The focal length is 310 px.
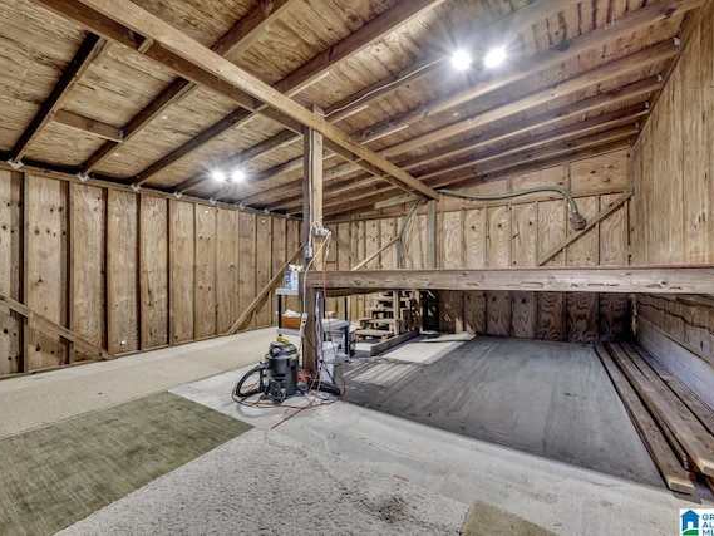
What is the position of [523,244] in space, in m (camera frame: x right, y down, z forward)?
(2.71, -0.39, 5.18)

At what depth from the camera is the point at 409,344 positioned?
494cm

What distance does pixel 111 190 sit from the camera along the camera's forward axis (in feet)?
14.1

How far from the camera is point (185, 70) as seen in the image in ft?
7.17

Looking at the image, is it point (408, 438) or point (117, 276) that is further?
point (117, 276)

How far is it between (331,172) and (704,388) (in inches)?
171

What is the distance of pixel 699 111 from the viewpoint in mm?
2366

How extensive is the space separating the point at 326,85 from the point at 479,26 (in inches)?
49.9

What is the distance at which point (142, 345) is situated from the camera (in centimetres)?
454

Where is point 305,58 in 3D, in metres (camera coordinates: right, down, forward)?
(-0.40, -1.63, 2.43)

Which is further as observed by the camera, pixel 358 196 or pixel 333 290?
pixel 358 196

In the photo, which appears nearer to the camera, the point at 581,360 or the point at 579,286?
the point at 579,286

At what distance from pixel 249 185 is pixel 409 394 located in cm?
394

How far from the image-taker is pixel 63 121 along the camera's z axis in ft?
8.98

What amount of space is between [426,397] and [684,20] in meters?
3.56

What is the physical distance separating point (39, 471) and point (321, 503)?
5.44 feet

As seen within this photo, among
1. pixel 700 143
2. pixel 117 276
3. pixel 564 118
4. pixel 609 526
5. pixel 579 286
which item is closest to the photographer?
pixel 609 526

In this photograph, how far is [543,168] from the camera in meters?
5.03

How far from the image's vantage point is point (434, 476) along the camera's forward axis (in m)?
1.70

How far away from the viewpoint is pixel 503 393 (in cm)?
286

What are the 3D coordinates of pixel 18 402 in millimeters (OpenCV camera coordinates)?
(-3028, 1199, 2722)

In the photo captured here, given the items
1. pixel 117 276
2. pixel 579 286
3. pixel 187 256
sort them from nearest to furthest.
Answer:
pixel 579 286
pixel 117 276
pixel 187 256

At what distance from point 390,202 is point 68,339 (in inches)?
214
